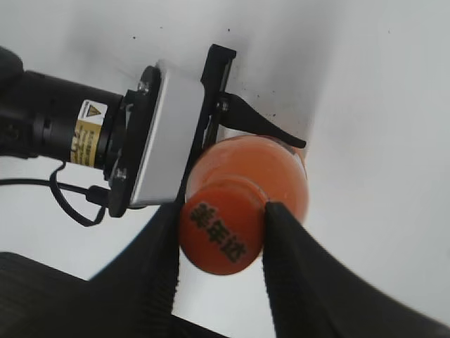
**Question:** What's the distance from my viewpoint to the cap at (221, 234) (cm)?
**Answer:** around 10.8 cm

